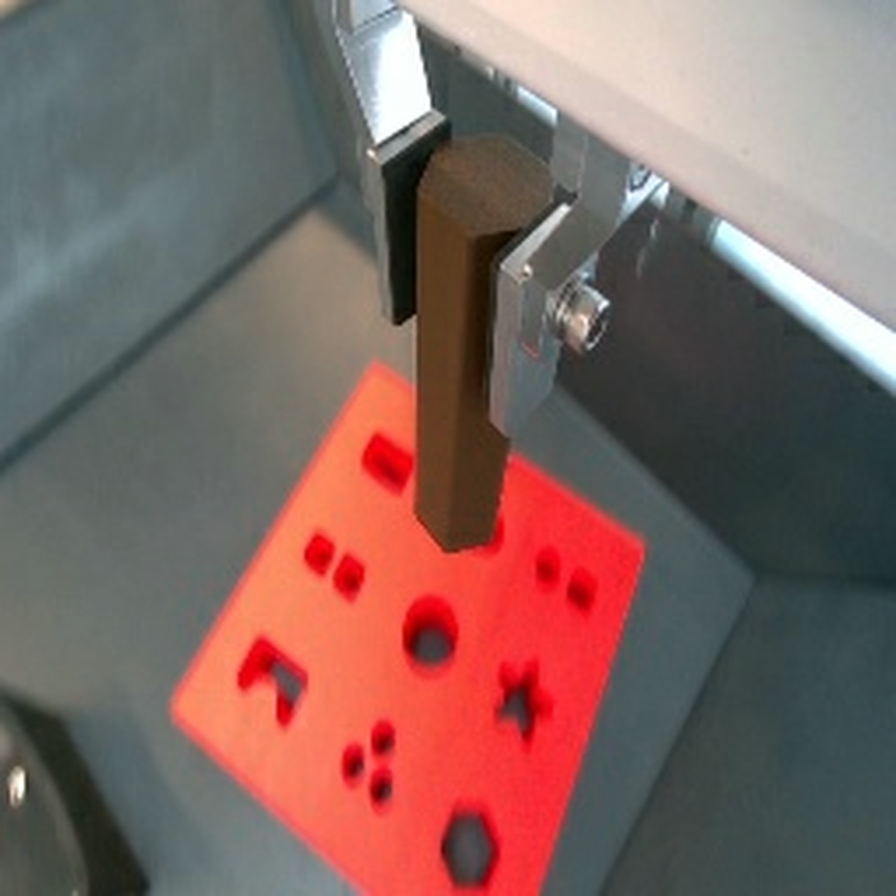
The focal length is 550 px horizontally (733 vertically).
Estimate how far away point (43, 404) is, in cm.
45.5
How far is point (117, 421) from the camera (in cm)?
46.6
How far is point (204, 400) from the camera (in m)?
0.476
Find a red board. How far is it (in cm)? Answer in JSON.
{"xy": [397, 701], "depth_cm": 34.0}
